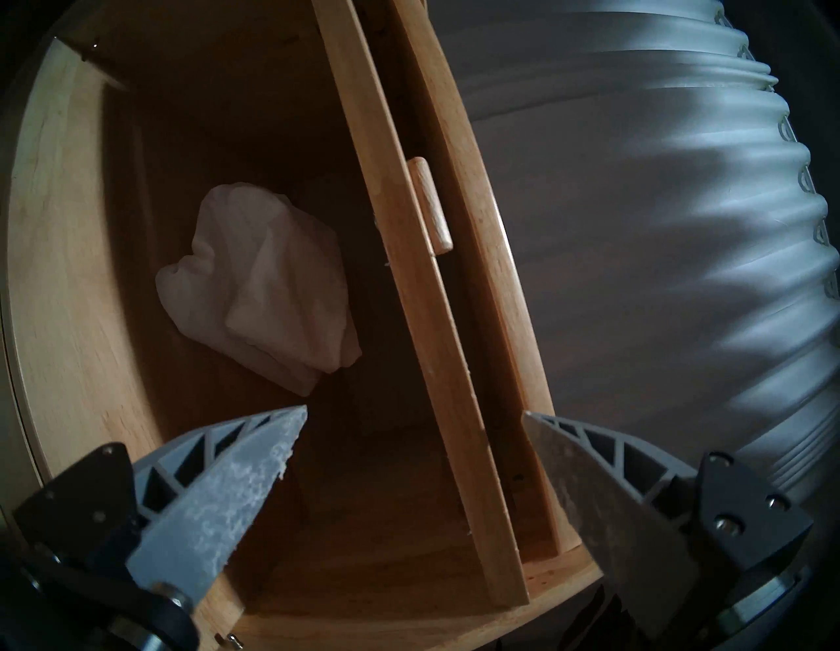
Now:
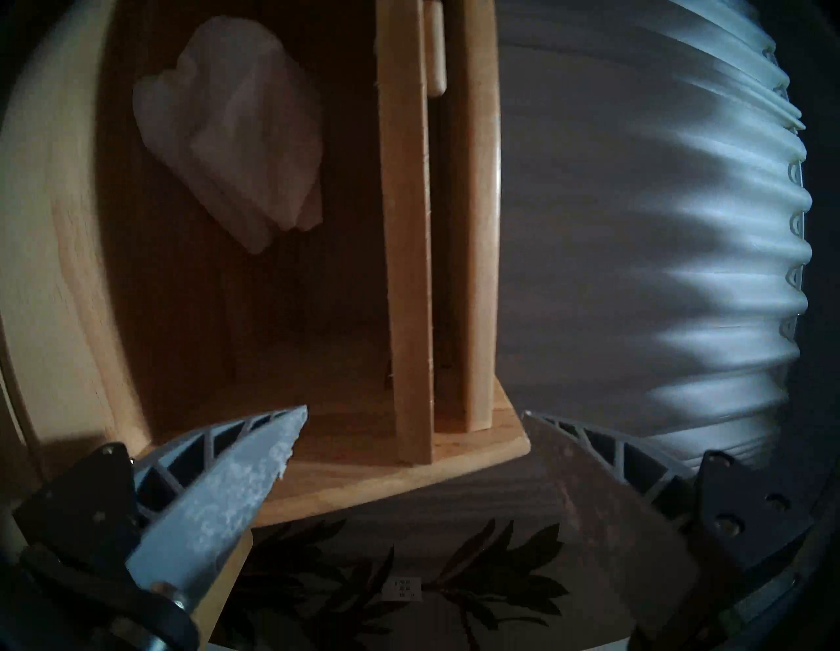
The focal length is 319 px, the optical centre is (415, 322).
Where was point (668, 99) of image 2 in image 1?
[646, 112]
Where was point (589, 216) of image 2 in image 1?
[609, 249]
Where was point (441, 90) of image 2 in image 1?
[449, 246]
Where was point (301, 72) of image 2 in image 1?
[309, 221]
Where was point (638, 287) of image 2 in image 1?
[681, 302]
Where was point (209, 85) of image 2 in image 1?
[229, 261]
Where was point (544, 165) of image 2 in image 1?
[550, 216]
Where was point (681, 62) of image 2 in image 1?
[646, 71]
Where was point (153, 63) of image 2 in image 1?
[167, 249]
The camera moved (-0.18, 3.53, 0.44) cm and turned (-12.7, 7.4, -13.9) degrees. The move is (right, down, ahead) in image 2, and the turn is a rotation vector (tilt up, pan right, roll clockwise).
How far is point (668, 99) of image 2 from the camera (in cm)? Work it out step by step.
In image 1: (646, 112)
Lens distortion: too large to triangulate
Depth ≈ 85.9 cm
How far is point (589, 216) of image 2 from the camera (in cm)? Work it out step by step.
In image 1: (609, 249)
Lens distortion: too large to triangulate
Depth ≈ 96.8 cm
